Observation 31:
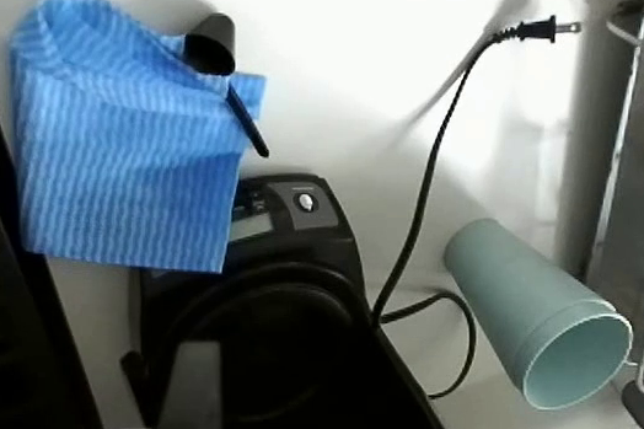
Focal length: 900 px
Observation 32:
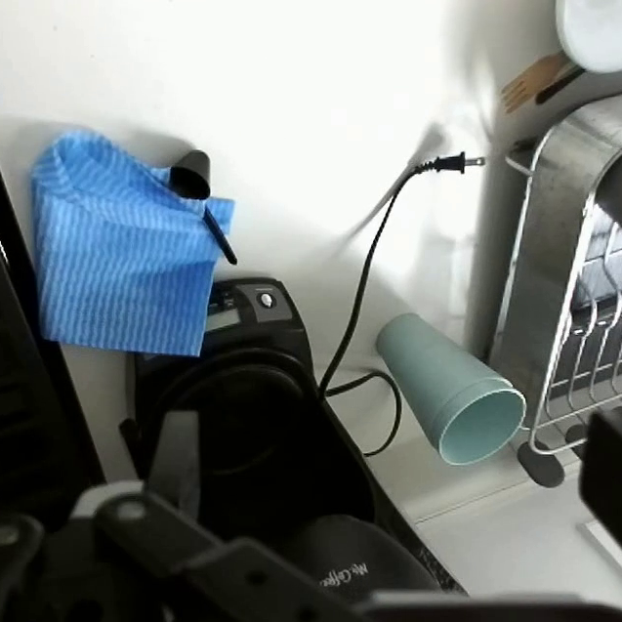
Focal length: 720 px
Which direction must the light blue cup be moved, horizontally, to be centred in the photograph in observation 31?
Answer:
left
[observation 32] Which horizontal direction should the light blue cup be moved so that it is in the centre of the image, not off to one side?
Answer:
left
